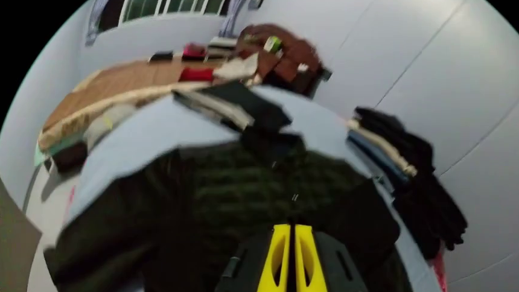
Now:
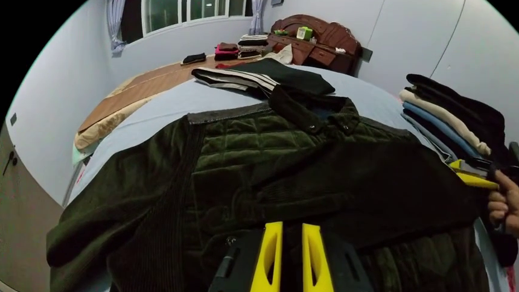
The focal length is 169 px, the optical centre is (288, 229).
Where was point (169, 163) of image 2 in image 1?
[171, 192]
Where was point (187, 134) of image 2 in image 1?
[182, 168]
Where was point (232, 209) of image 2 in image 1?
[226, 229]
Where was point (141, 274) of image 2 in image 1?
[172, 275]
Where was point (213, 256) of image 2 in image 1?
[219, 259]
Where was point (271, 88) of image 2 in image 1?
[243, 125]
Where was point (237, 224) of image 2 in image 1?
[231, 239]
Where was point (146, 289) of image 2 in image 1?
[177, 285]
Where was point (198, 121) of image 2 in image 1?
[187, 156]
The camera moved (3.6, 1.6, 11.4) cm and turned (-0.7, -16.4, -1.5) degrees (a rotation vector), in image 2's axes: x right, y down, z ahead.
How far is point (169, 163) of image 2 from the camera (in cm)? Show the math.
Match in image 1: (171, 192)
Lens distortion: too large to triangulate
Depth by eye ≈ 18.4 cm
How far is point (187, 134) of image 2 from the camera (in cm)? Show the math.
Match in image 1: (182, 168)
Lens distortion: too large to triangulate
Depth by eye ≈ 20.5 cm
